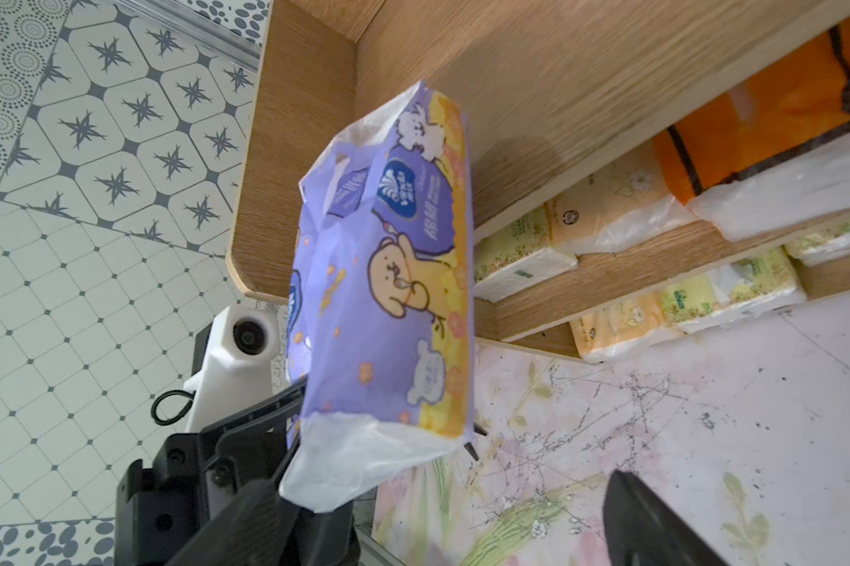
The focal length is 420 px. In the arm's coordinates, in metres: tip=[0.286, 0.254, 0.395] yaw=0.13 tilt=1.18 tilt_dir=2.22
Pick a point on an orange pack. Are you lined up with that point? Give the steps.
Orange pack: pixel (802, 106)
Where the gripper would land if it went straight down: (832, 493)
Offset right in the image ≈ 0.080 m, ignoring height (the point only appears left of the landing spot because of the viewpoint)
Offset up in the image ≈ 0.136 m
Image right, in the arm's axes = (cos(yaw), sin(yaw)) = (cos(0.13), sin(0.13)) = (0.992, 0.130)
Image up, in the arm's axes = (-sin(yaw), cos(yaw)) = (-0.130, 0.992)
Move = offset right * image right + offset up * image up = 0.080 * (0.992, 0.130) + 0.136 * (-0.130, 0.992) = (0.062, 0.145) m
Goal = tip + move = (0.286, 0.254) + (0.062, 0.145) = (0.348, 0.399) m
Length of the move = sqrt(0.062^2 + 0.145^2) = 0.158 m
Lined up (within 0.02 m)? 0.158 >= 0.02, so no
